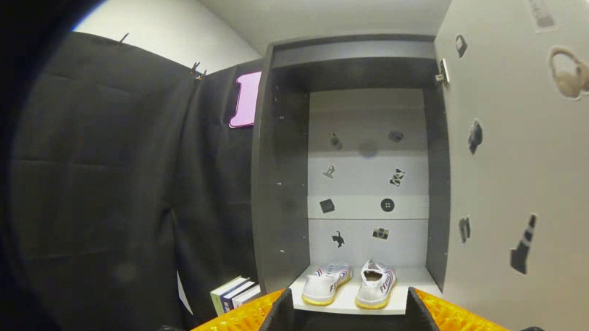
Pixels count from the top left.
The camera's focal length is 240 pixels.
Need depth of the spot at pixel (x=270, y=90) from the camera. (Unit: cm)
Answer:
approximately 48.0 cm
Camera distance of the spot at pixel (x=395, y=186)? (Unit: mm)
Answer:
approximately 598 mm
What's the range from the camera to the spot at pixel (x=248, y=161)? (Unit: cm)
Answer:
approximately 89.6 cm
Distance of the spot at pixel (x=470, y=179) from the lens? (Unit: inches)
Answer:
approximately 11.0 in
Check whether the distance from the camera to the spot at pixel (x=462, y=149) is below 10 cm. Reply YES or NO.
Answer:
NO
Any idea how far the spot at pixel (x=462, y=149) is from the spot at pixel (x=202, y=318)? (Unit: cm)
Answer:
approximately 122.0 cm
